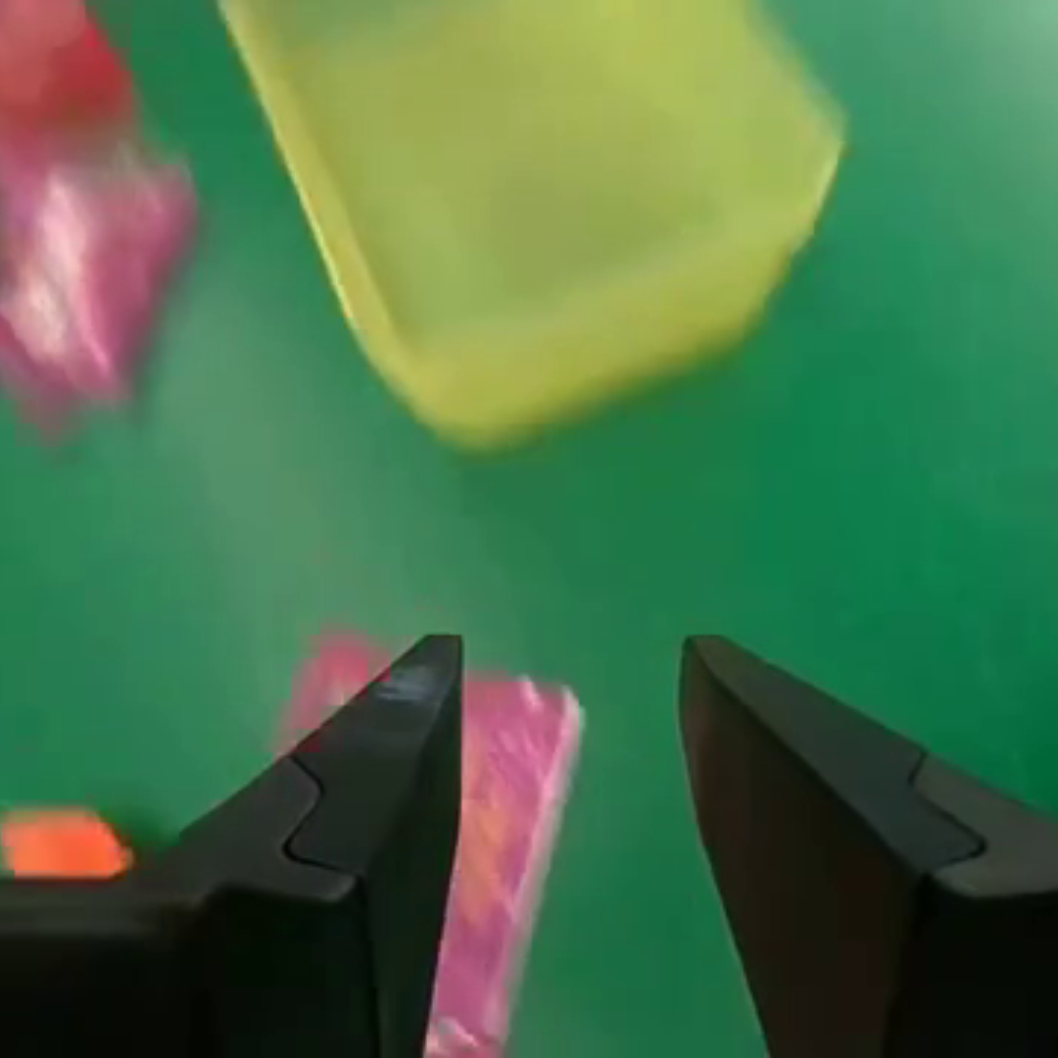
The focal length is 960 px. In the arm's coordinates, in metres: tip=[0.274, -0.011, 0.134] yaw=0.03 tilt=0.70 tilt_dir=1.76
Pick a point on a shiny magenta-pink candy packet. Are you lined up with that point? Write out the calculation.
Shiny magenta-pink candy packet: pixel (506, 771)
Going straight down, the gripper lands at: (620, 782)
Gap right in the image ≈ -0.028 m
Gap up in the image ≈ 0.003 m
Image right, in the arm's axes = (cos(yaw), sin(yaw)) = (cos(0.03), sin(0.03)) = (1.000, 0.030)
Image up, in the arm's axes = (-sin(yaw), cos(yaw)) = (-0.030, 1.000)
Move = gap right × image right + gap up × image up = -0.028 × (1.000, 0.030) + 0.003 × (-0.030, 1.000) = (-0.028, 0.002) m
New position = tip + move = (0.274, -0.011) + (-0.028, 0.002) = (0.246, -0.009) m
Distance to move = √((-0.028)² + 0.002²) = 0.028 m
Lined up (within 0.02 m)? 0.028 ≥ 0.02, so no
